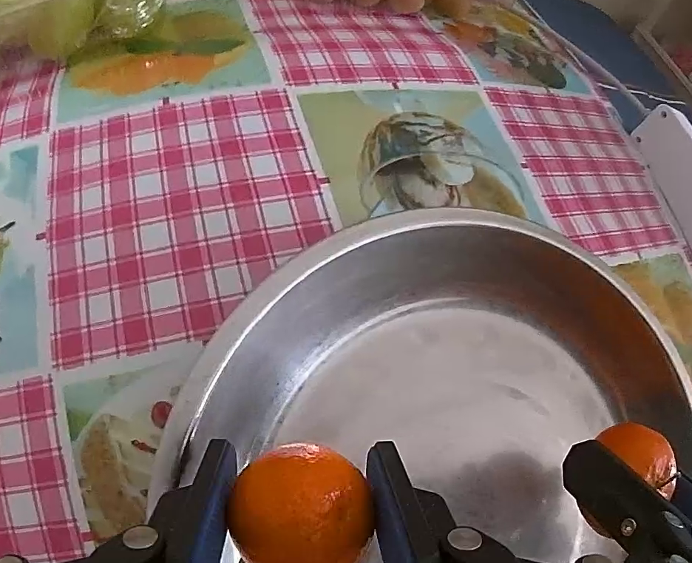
Determine the distance from the bowl at [481, 271] to the spot at [160, 326]. Give it in centimetres.

13.0 cm.

